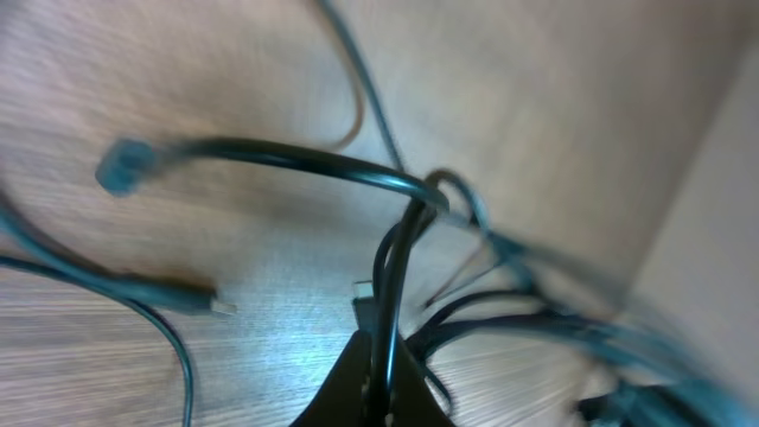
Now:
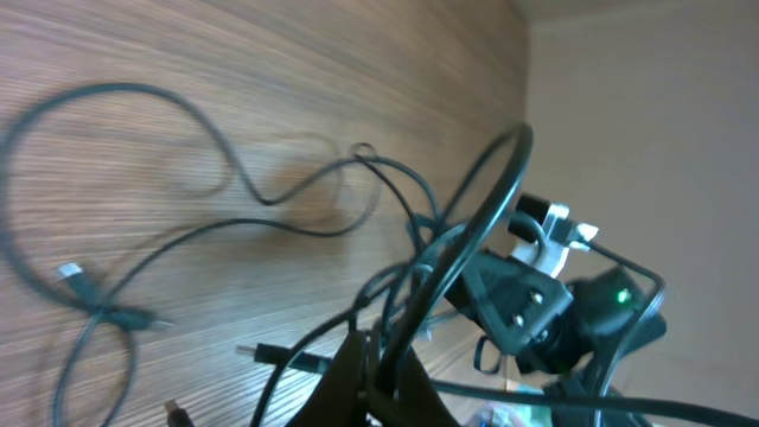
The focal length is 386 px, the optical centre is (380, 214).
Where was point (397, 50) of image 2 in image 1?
[606, 32]
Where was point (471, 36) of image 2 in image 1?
[684, 44]
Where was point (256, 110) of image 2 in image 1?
[423, 54]
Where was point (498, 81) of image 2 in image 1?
[684, 112]
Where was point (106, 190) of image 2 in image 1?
[186, 105]
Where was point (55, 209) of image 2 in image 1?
[102, 112]
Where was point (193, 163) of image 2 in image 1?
[319, 102]
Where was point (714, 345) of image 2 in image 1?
out of view
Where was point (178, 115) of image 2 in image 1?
[322, 23]
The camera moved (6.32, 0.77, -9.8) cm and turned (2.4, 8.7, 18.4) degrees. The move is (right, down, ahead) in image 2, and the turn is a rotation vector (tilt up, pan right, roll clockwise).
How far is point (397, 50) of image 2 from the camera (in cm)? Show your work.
In image 1: (606, 32)
Lens distortion: small
With the camera's turn undone = (606, 32) rotated by (-2.4, -8.7, -18.4) degrees = (471, 14)
Parallax in x = 471 − 397 = 74 px
Pixels from centre = 471 − 380 = 91 px
Depth = (focal length × move right − pixels from centre × move ahead) ÷ parallax = (386 × 6.32 − 91 × (-9.8)) ÷ 74 = (2439.52 − (-891.8)) ÷ 74 = 3331.32 ÷ 74 = 45.0 cm
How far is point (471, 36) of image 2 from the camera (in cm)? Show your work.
In image 1: (684, 44)
Lens distortion: small
With the camera's turn undone = (684, 44) rotated by (-2.4, -8.7, -18.4) degrees = (538, 8)
Parallax in x = 538 − 471 = 67 px
Pixels from centre = 538 − 380 = 158 px
Depth = (focal length × move right − pixels from centre × move ahead) ÷ parallax = (386 × 6.32 − 158 × (-9.8)) ÷ 67 = (2439.52 − (-1548.4)) ÷ 67 = 3987.92 ÷ 67 = 59.5 cm
